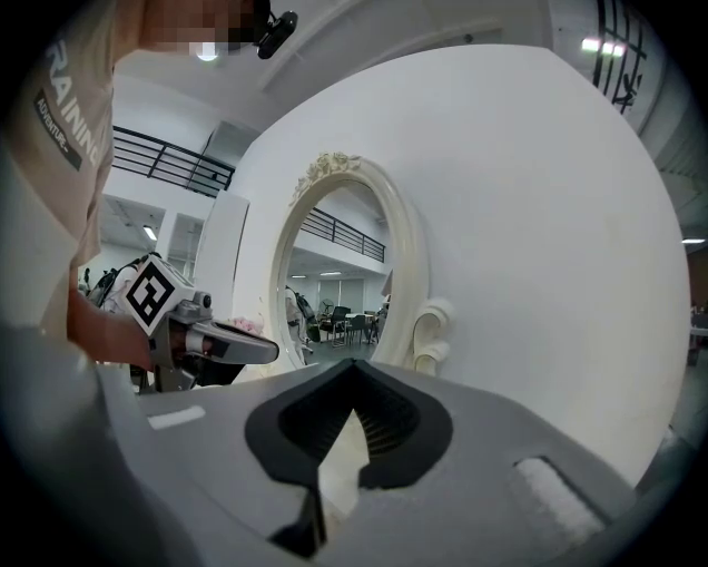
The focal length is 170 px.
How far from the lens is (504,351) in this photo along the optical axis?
188 millimetres

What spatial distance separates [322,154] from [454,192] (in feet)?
1.28

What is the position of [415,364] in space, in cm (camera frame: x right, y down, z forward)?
(9.3, 12.4, 23.3)

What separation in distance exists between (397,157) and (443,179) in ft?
0.43

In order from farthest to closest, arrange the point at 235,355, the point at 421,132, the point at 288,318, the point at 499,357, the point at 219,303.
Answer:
1. the point at 219,303
2. the point at 288,318
3. the point at 421,132
4. the point at 499,357
5. the point at 235,355

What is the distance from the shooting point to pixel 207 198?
93.86 inches

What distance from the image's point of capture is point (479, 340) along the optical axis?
21.3 cm

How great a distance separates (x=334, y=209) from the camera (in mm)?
459

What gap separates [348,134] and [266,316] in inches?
27.11

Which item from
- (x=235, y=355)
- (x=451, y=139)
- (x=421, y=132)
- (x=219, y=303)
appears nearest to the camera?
(x=235, y=355)

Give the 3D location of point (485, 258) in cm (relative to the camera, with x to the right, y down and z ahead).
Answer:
(20.4, -3.7, 21.9)

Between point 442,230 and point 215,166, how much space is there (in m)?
4.68

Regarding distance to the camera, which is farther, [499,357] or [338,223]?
[338,223]

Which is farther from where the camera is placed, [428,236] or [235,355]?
[428,236]

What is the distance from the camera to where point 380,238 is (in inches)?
13.30

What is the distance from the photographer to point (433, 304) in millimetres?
230

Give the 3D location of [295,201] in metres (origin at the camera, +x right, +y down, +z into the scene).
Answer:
(-0.194, -0.272, 0.505)

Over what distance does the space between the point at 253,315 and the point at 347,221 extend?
0.55 m

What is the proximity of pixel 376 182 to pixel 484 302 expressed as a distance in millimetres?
293

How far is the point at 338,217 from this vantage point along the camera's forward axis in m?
0.45

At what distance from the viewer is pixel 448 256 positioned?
0.25 m

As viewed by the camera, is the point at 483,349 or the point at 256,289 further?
the point at 256,289

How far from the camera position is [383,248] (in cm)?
32.9
